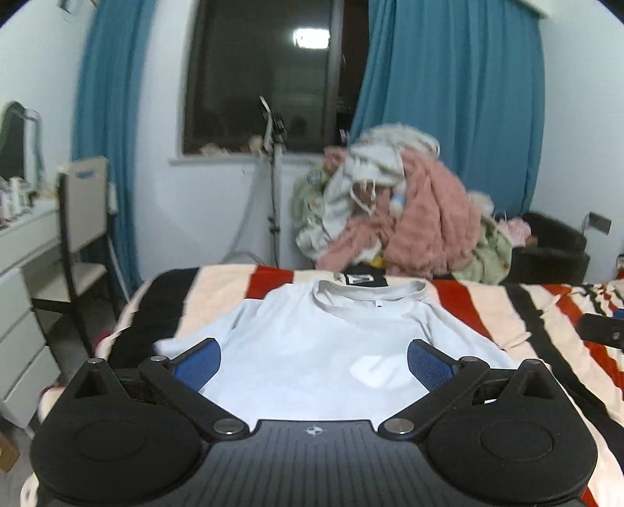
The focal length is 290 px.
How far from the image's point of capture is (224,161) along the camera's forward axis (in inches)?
58.75

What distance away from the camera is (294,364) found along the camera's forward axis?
37.8cm

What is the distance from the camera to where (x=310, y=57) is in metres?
1.389

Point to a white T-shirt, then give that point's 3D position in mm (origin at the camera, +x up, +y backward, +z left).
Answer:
(332, 335), at (-99, -447, -23)

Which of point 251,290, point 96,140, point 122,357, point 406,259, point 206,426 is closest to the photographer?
point 206,426

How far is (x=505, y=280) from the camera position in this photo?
112.3 centimetres

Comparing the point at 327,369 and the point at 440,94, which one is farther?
the point at 440,94

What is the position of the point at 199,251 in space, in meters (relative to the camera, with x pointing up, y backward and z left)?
(0.127, -1.645, 0.700)

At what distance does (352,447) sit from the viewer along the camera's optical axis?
0.054 meters

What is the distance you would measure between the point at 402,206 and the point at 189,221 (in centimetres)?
118.5

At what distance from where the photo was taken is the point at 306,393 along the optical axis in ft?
1.092

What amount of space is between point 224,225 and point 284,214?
374 mm

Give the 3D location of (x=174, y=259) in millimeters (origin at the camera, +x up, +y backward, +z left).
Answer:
(78, -1640, 874)

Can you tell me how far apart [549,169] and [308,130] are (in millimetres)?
1681

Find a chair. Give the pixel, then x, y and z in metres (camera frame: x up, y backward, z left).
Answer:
(84,218), at (0.213, -0.870, 0.924)

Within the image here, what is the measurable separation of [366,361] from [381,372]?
3.0 cm

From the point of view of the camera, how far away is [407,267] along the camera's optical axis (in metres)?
1.066

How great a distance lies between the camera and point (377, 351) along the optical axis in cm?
41.5

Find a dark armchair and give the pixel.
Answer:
(554, 246)

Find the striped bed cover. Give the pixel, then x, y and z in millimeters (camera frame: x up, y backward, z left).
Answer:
[546, 312], at (-98, -544, -561)

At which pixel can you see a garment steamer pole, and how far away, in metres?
[273, 187], 1.294 metres

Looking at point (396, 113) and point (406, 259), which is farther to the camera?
point (396, 113)
